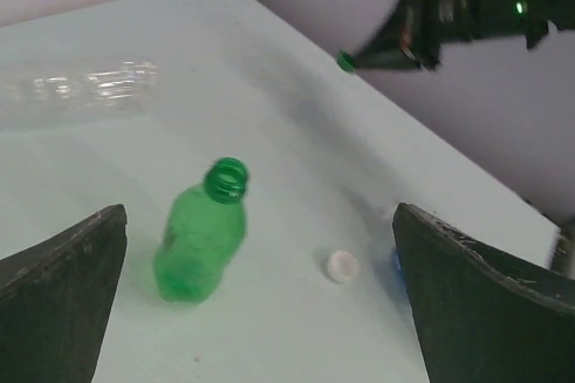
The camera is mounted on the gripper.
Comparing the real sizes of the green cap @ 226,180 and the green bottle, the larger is the green bottle.
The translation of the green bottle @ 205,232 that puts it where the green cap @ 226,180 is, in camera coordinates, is 1.7cm to the right, 3.8cm up and 1.8cm back.
